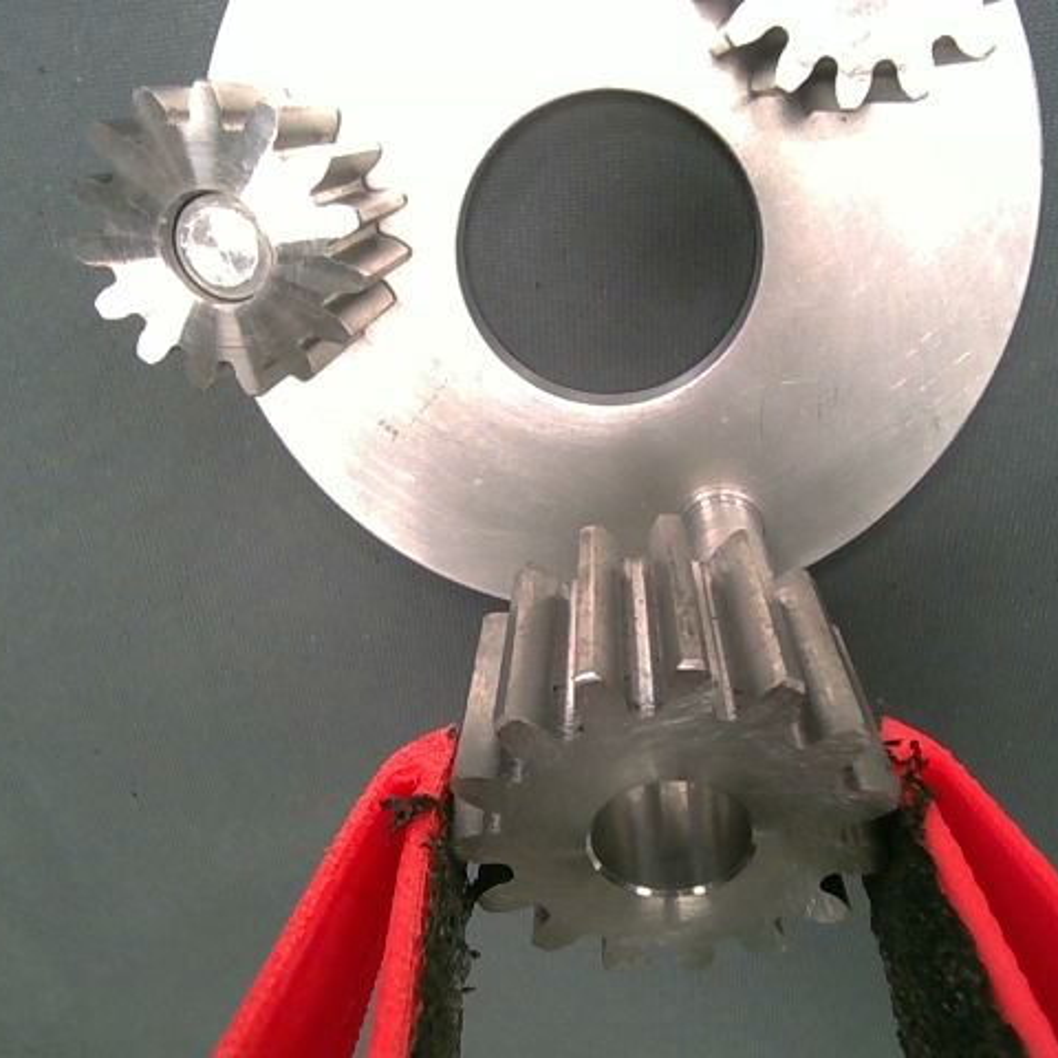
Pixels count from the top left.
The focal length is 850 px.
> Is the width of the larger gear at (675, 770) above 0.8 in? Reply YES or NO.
YES
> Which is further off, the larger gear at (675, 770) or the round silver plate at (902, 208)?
the round silver plate
